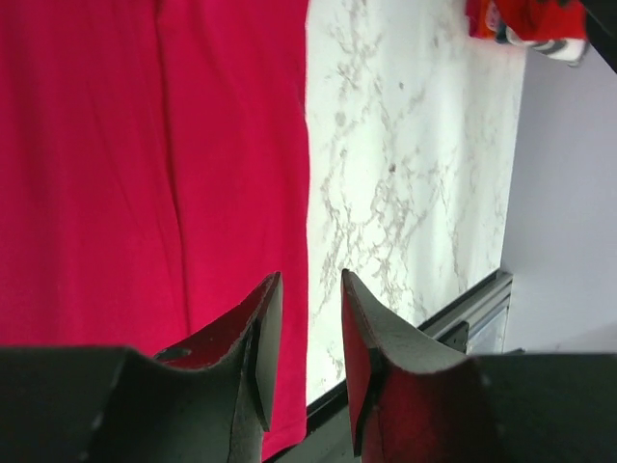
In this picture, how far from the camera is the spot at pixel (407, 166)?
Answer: It's roughly 426 millimeters from the lens.
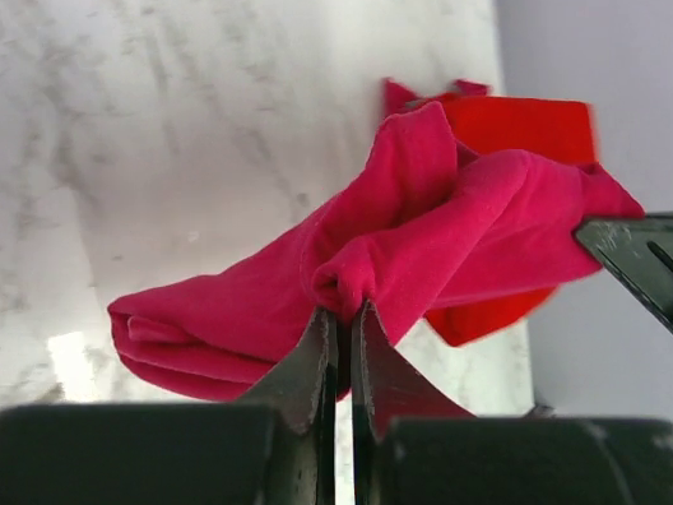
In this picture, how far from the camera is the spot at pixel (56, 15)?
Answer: It's roughly 296 millimeters from the lens.
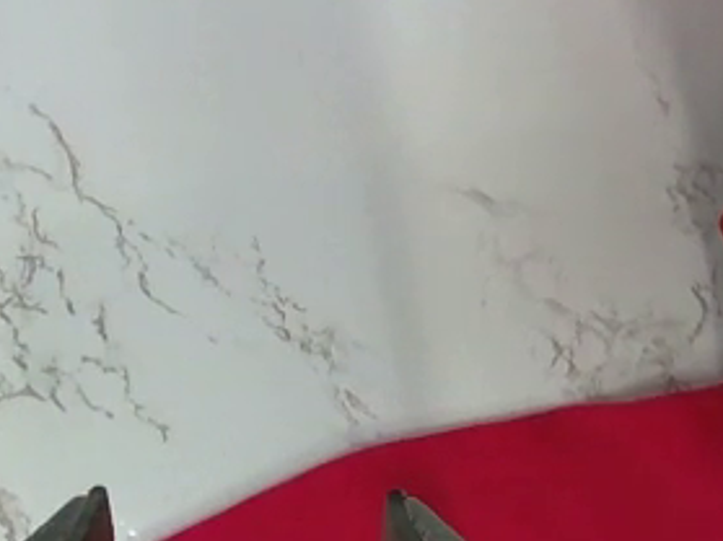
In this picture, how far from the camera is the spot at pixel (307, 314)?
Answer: It's roughly 266 millimeters from the lens.
